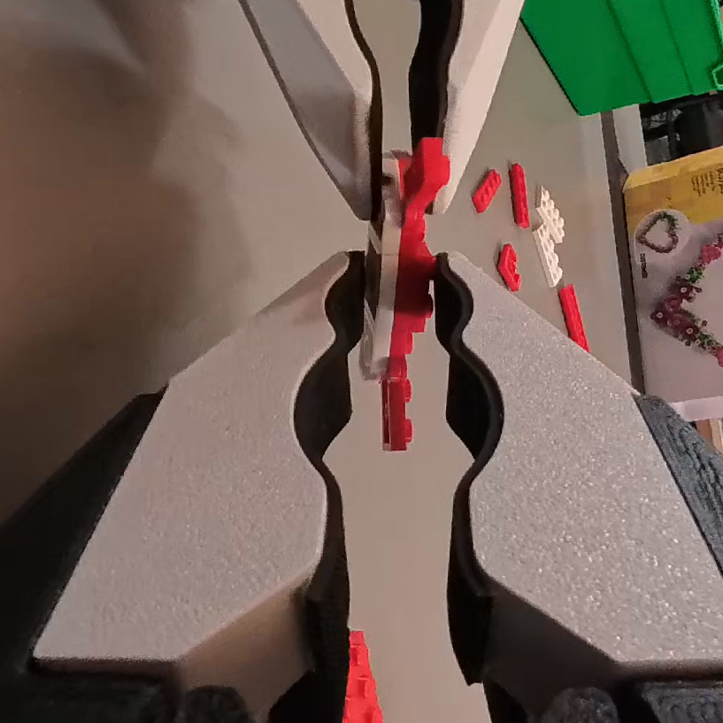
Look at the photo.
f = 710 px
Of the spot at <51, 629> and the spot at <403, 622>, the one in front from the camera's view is the spot at <51, 629>.
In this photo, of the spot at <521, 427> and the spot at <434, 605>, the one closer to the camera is the spot at <521, 427>.
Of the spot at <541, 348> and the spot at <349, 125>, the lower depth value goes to the spot at <541, 348>.
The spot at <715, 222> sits 20.9 in from the camera.
